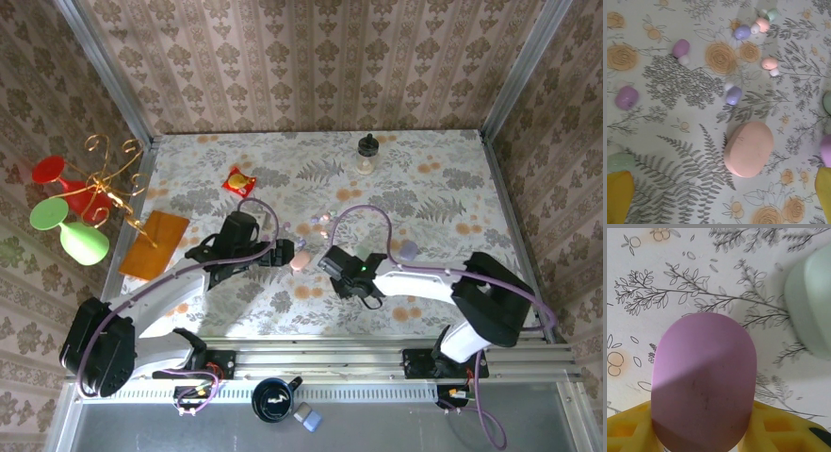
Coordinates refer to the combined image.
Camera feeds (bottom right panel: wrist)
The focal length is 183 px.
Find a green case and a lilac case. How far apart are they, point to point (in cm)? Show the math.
Green case: at (822, 298), depth: about 8.0 cm
Lilac case: at (704, 382), depth: about 6.7 cm
Gap in the image plane: about 6.3 cm
Depth gap = 8.0 - 6.7 = 1.3 cm
Total distance = sqrt(gap in the image plane^2 + depth gap^2) = sqrt(6.3^2 + 1.3^2) = 6.4 cm
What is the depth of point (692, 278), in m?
0.100
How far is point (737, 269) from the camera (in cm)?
10.2
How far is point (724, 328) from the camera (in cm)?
6.8
